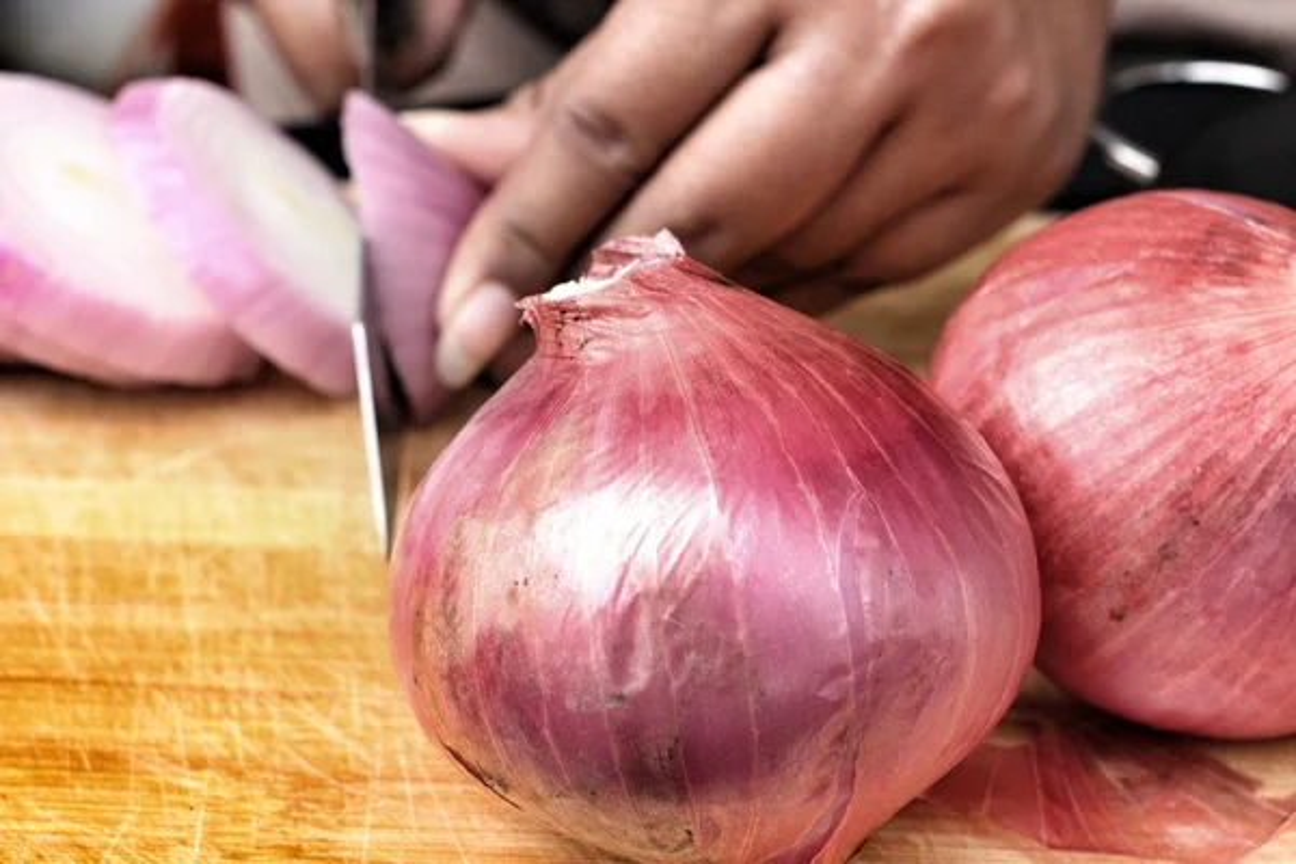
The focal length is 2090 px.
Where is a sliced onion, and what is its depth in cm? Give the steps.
Pixel: (407, 236)
Endpoints: (376, 102), (428, 417)
Span in the image = √((428 - 376)² + (417 - 102)²) = 319 px
Real span ≈ 6.0 cm
Distance from the camera = focal length × real span / span in the image = 2090 × 6.0 / 319 = 39.3 cm
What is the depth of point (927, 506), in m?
0.273
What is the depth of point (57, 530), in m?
0.360
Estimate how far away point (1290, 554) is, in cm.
28.5
